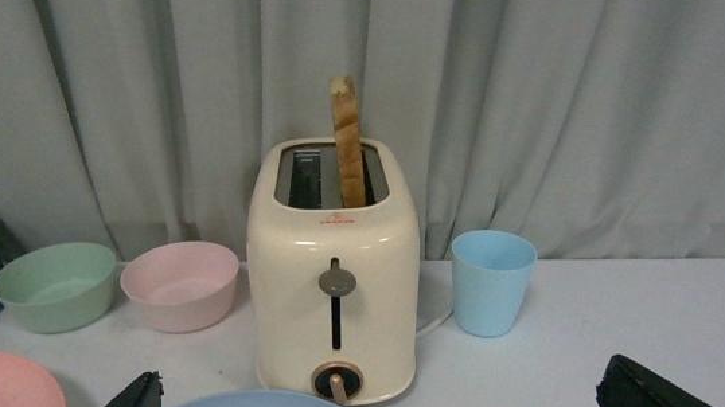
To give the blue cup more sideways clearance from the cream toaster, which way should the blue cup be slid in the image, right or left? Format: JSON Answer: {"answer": "right"}
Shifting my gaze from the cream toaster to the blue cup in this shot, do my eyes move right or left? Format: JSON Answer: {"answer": "right"}
